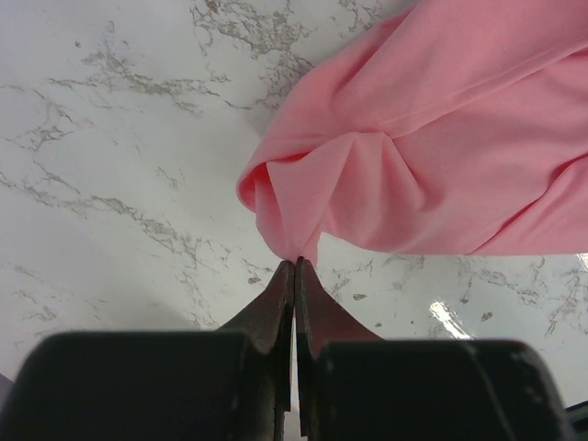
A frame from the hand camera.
Operator: Need depth of the light pink soft fabric t-shirt at (441, 165) from the camera.
Robot: approx. 22.1 cm
Operator: Estimate the camera's range to the surface at (53, 208).
Robot: approx. 27.5 cm
Operator: What's the range from the camera to the surface at (162, 130)?
Robot: approx. 24.2 cm
Operator: Give me the range from the camera to the surface at (150, 21).
Robot: approx. 21.4 cm
Operator: In this picture, how far from the camera is the surface at (368, 153)?
Robot: approx. 22.1 cm
Operator: Find the distance between the surface at (564, 158) and the camera.
Robot: approx. 21.2 cm
Operator: Check whether the distance from the camera to the surface at (33, 146) exceeds 50 cm.
Robot: nope
